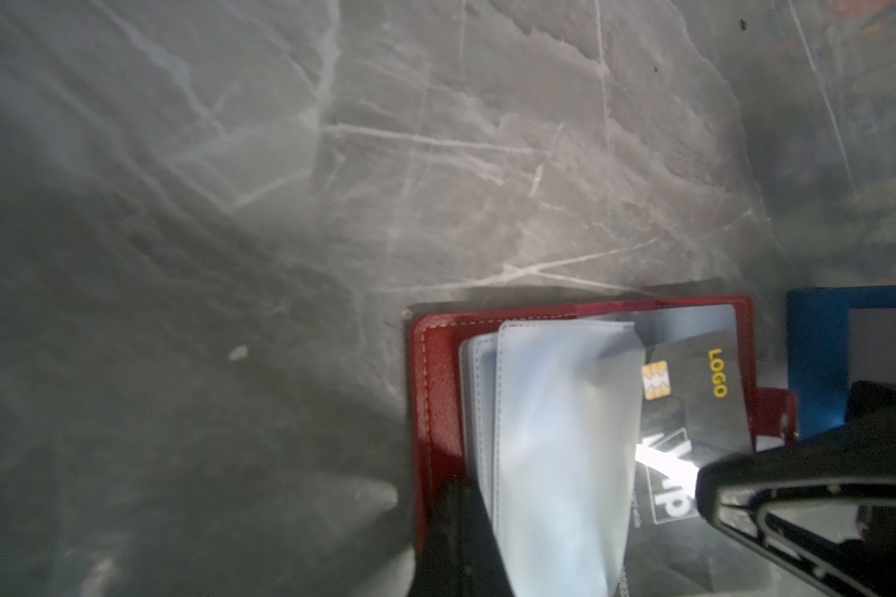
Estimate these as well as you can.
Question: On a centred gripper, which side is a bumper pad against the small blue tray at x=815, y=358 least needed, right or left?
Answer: Left

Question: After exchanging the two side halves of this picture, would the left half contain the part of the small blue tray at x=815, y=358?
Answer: Yes

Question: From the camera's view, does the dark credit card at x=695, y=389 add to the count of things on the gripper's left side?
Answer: No

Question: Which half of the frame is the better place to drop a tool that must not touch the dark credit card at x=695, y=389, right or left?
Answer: Left

